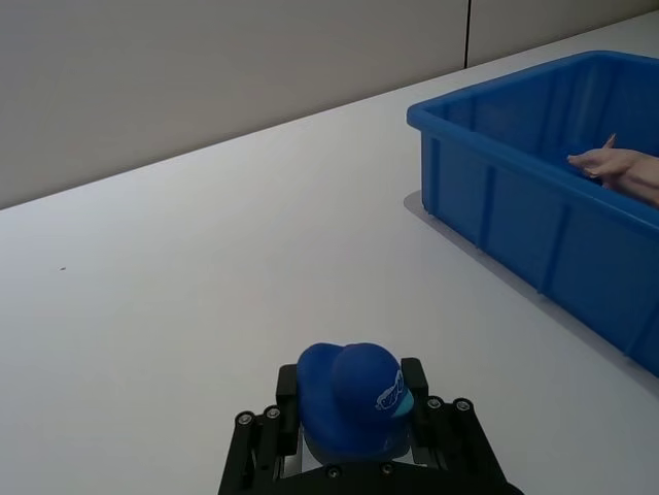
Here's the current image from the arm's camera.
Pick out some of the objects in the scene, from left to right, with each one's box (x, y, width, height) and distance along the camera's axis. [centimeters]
- blue plastic bin: [408, 52, 251, 323]; 20.9 cm
- pink toy pig: [567, 134, 92, 73]; 24.7 cm

